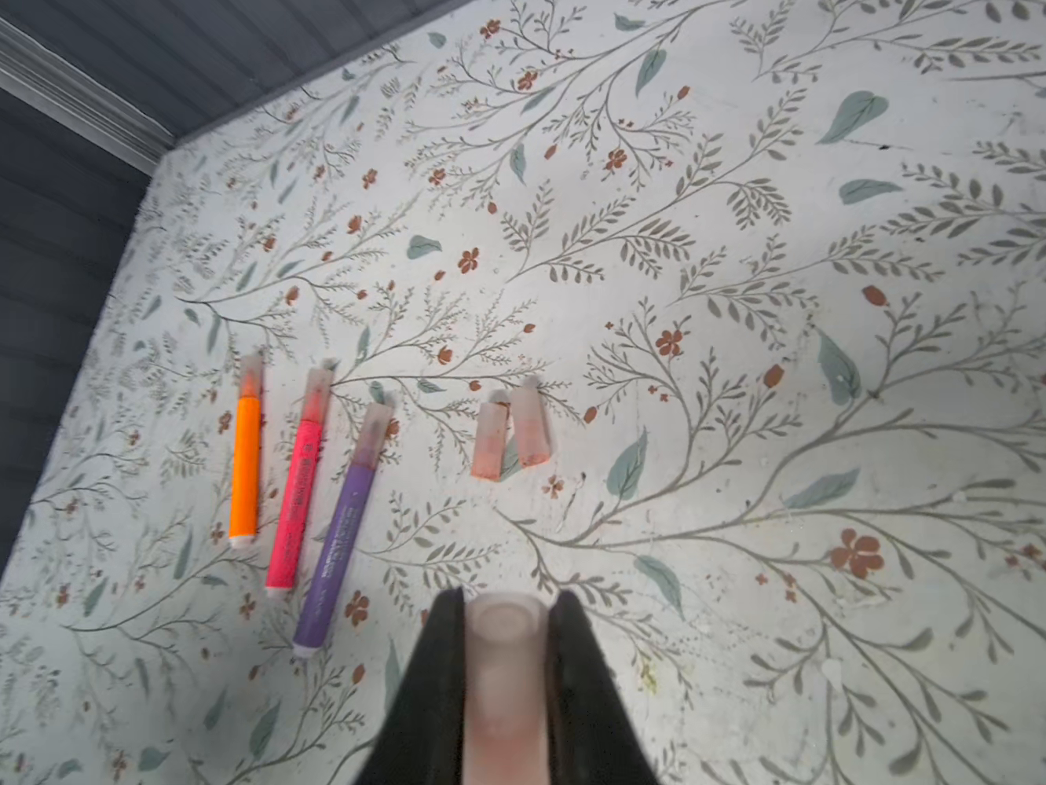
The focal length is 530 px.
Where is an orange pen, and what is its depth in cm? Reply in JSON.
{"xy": [251, 368], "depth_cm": 40.3}
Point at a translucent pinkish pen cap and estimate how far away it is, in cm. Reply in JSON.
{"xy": [534, 451], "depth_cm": 26.2}
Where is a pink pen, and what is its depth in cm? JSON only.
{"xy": [320, 379], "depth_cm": 35.7}
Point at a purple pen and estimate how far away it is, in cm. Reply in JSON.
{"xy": [320, 608], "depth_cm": 29.1}
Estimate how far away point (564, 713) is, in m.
0.061
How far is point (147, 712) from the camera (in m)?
0.344
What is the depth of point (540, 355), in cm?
29.1
